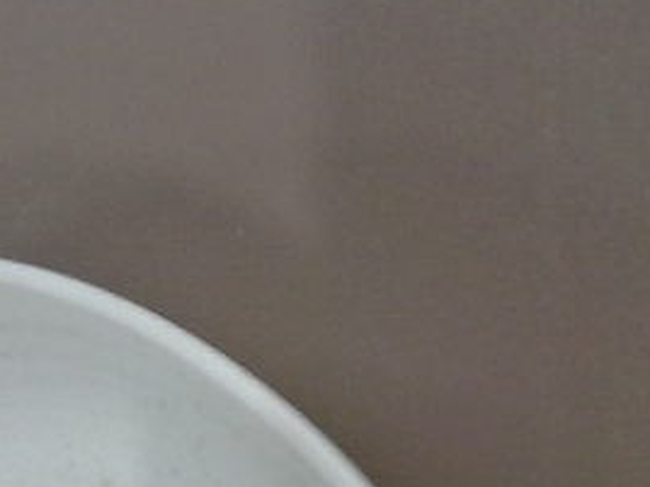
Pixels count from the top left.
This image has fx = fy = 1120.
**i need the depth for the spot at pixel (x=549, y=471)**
165 mm

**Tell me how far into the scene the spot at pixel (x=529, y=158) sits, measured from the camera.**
166 mm

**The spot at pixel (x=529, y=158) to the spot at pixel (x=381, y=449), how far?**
52 mm

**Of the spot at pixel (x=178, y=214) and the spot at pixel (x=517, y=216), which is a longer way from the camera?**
the spot at pixel (x=178, y=214)

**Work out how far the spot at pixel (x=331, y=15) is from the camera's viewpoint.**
180 mm

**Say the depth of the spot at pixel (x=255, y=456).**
172 mm

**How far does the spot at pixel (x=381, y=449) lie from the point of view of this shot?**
177 mm

